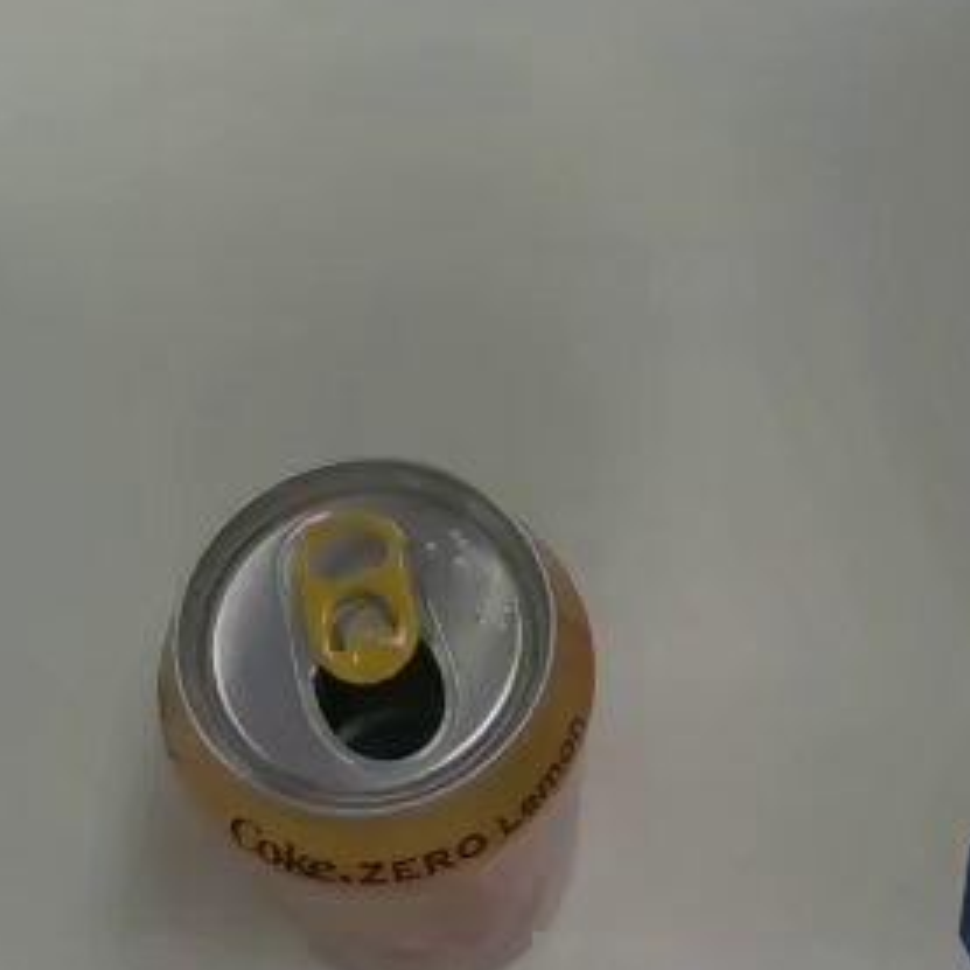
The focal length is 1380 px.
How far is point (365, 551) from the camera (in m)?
0.199
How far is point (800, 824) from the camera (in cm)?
30.8
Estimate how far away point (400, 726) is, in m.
0.194
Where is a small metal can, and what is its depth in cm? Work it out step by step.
Location: (404, 712)
Edges: (162, 693), (578, 748)
Size in the image = √((578 − 162)² + (748 − 693)²) = 420 px
Actual size ≈ 6.1 cm
Distance = focal length × actual size / size in the image = 1380 × 6.1 / 420 = 20.0 cm
